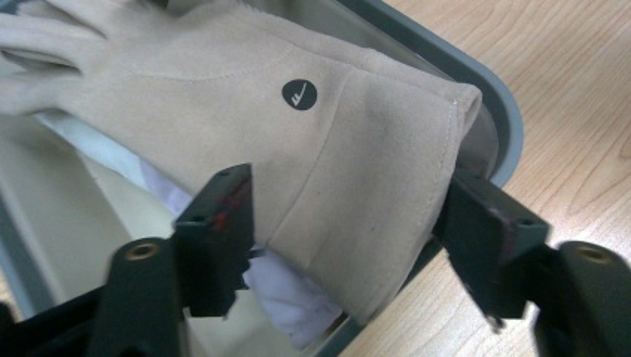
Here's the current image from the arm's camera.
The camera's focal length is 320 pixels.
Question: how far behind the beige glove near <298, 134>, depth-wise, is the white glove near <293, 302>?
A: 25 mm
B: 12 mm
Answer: A

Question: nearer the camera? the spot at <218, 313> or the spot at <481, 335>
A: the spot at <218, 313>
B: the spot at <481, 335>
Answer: A

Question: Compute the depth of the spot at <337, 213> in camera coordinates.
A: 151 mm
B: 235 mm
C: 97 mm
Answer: C

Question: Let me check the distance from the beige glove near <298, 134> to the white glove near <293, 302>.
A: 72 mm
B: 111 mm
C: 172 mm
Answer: A

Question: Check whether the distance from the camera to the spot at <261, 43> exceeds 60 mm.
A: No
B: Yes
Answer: B

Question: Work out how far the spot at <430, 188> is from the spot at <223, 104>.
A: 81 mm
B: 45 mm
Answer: A

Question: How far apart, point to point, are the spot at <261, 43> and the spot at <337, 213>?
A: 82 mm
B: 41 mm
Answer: A

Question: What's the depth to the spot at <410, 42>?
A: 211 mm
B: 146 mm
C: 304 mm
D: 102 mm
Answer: B

